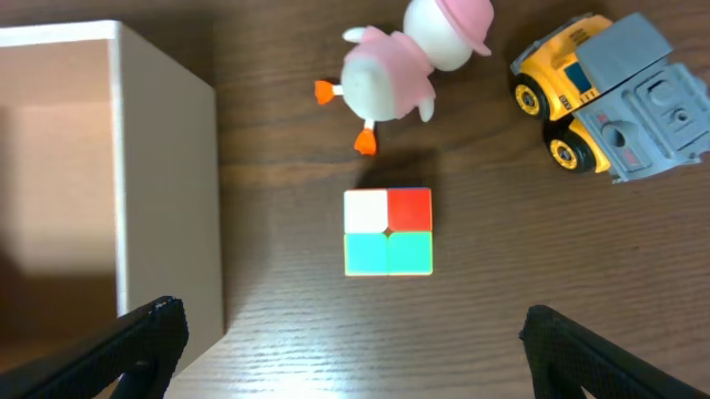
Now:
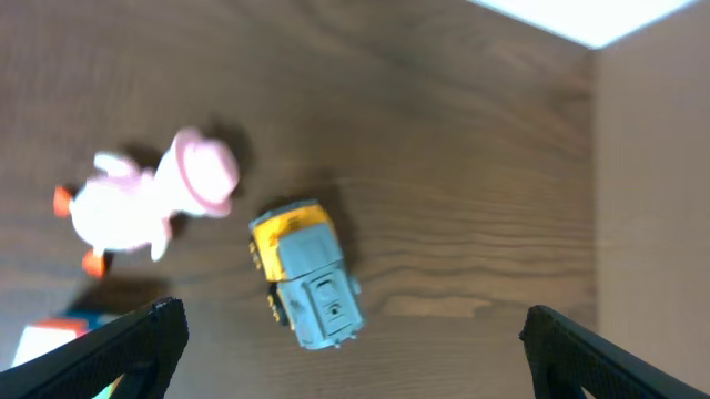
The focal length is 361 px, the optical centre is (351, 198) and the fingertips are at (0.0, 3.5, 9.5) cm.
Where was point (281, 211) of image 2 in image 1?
[553, 34]
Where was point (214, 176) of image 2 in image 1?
[476, 5]
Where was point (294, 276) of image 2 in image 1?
[610, 87]
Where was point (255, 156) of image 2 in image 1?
out of view
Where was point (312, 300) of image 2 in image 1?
[641, 112]
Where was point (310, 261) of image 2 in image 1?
[630, 62]
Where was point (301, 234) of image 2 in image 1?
[604, 33]
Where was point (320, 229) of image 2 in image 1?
[630, 23]
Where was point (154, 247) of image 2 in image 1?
[421, 108]
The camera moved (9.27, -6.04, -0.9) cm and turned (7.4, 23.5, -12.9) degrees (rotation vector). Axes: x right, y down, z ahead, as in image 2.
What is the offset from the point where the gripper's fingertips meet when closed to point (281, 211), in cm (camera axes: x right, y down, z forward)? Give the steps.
Same point in image 1: (553, 34)
Lens distortion: small
With the camera's turn undone = (553, 34) rotated by (-7.4, -23.5, 12.9) degrees = (404, 130)
Parallax in x = 404 - 281 = 123 px
Pixels from centre = 404 - 351 = 53 px
Depth = (focal length · move right - pixels from centre · move ahead) / parallax = (361 · 9.27 - 53 · (-0.9)) / 123 = (3346.47 - (-47.7)) / 123 = 3394.17 / 123 = 27.6 cm
Right of the camera = (x - centre x) · depth / focal length = (281 - 351) · 27.6 / 361 = -5.4 cm
Down from the camera = (y - centre y) · depth / focal length = (211 - 198) · 27.6 / 361 = 1.0 cm
From the fingertips = (right, down, depth) - fingertips = (-5.4, 1.0, 27.6) - (0.0, 3.5, 9.5) = (-5.4, -2.5, 18.1) cm
Is that point where the fingertips would close? no
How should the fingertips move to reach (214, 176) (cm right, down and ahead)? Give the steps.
Same point in image 1: (476, 5)
Lens distortion: small
With the camera's turn undone = (476, 5) rotated by (-7.4, -23.5, 12.9) degrees = (352, 85)
Parallax in x = 352 - 214 = 138 px
Pixels from centre = 352 - 351 = 1 px
Depth = (focal length · move right - pixels from centre · move ahead) / parallax = (361 · 9.27 - 1 · (-0.9)) / 138 = (3346.47 - (-0.9)) / 138 = 3347.37 / 138 = 24.3 cm
Right of the camera = (x - centre x) · depth / focal length = (214 - 351) · 24.3 / 361 = -9.2 cm
Down from the camera = (y - centre y) · depth / focal length = (176 - 198) · 24.3 / 361 = -1.5 cm
From the fingertips = (right, down, depth) - fingertips = (-9.2, -1.5, 24.3) - (0.0, 3.5, 9.5) = (-9.2, -5.0, 14.8) cm
Is that point where the fingertips would close? no
